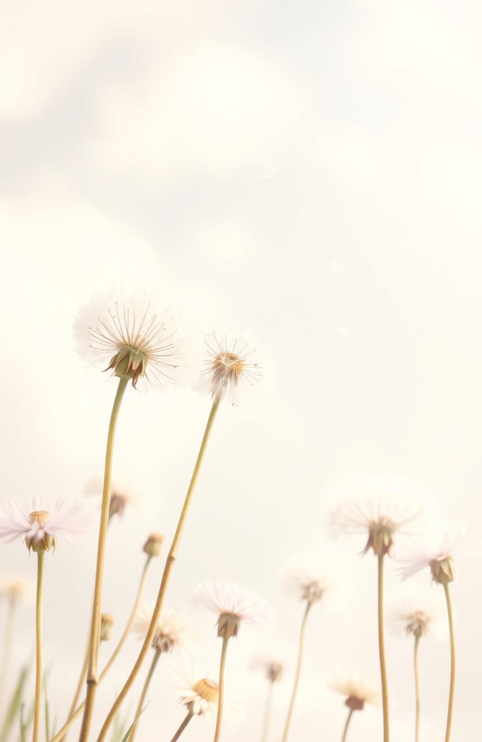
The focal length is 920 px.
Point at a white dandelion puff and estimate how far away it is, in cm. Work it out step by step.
Pixel: (130, 338)
Endpoints: (80, 311), (184, 364)
Size in the image = sqrt((184 - 80)^2 + (364 - 311)^2) = 117 px
True size ≈ 4.3 cm
Depth = focal length * true size / size in the image = 920 * 4.3 / 117 = 33.8 cm
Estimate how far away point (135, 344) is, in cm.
33.5
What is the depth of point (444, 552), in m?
0.394
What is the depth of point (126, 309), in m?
0.334
